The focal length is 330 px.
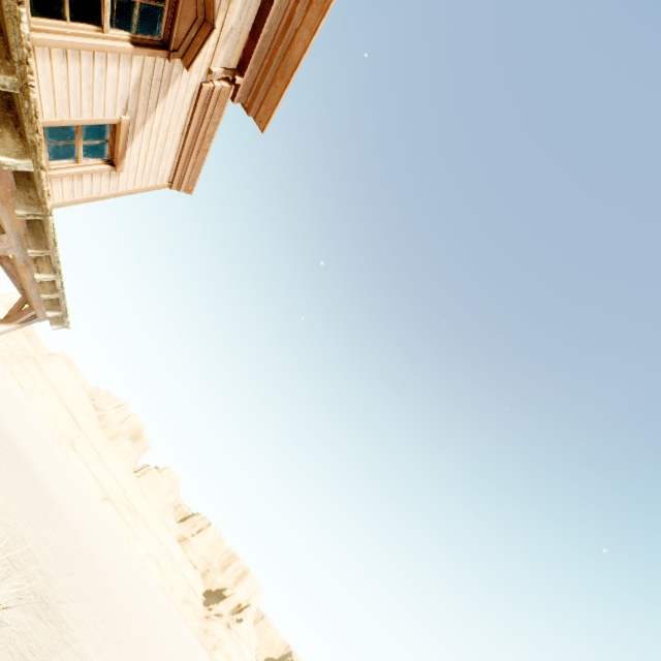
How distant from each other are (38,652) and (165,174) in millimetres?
10829

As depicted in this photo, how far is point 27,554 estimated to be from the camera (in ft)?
35.0

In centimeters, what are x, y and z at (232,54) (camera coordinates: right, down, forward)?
(-162, -458, 548)

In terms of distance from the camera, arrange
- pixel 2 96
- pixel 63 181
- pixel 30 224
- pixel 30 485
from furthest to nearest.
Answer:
pixel 30 485, pixel 63 181, pixel 30 224, pixel 2 96

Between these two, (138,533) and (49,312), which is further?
(138,533)

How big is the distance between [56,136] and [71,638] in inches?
515

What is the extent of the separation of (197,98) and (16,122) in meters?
4.12

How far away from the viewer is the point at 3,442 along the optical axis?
763 inches

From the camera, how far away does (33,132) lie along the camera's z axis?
235 centimetres

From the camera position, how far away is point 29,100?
2.14 meters

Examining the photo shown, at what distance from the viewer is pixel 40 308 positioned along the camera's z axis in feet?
16.9

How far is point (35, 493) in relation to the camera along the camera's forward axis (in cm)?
1828

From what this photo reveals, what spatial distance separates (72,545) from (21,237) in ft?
73.1

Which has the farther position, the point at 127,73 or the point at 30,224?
the point at 127,73

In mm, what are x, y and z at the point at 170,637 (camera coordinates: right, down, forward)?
(-15903, 30622, 32938)

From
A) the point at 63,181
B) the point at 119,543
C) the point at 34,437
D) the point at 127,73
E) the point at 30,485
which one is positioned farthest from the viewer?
the point at 119,543

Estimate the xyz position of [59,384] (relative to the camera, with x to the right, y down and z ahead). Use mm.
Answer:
(-62959, 12592, 76750)

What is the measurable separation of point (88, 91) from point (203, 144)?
7.73 feet

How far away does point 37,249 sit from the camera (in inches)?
140

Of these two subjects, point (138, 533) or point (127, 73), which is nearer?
point (127, 73)

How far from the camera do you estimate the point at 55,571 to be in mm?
12164

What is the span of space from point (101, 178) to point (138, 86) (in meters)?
2.06

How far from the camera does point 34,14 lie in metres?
3.78
